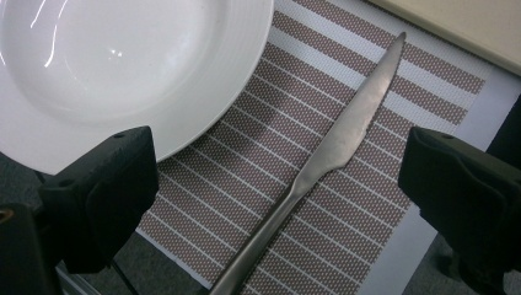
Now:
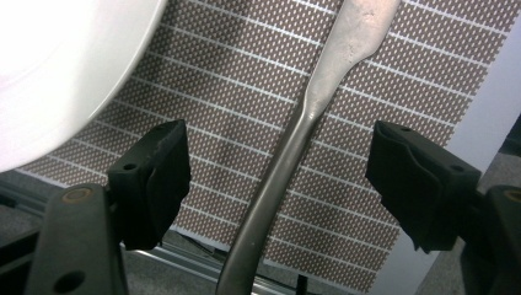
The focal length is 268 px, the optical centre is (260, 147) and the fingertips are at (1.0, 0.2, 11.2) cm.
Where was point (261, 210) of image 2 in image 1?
[244, 259]
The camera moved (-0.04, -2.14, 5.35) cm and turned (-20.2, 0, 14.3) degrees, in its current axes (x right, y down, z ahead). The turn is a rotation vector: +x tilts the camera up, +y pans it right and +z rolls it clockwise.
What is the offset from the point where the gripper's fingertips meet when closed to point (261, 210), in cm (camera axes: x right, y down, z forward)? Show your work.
In image 1: (244, 259)
Lens distortion: small
Without the rotation = (244, 259) rotated by (20.2, 0, -14.3) degrees = (260, 160)
Shift in y = 160 - 210 = -50 px
Pixels from centre = 160 - 147 = 13 px
Depth = (focal length · move down - pixels from centre · move ahead) / shift = (268 · (-2.14) - 13 · 5.35) / (-50) = (-573.52 - 69.55) / (-50) = -643.07 / (-50) = 12.9 cm
Right of the camera = (x - centre x) · depth / focal length = (261 - 260) · 12.9 / 268 = 0.0 cm
Down from the camera = (y - centre y) · depth / focal length = (210 - 147) · 12.9 / 268 = 3.0 cm
Offset = (right, down, depth) - fingertips = (0.0, 3.0, 12.9) - (1.0, 0.2, 11.2) = (-1.0, 2.8, 1.7) cm
Between the fingers? no
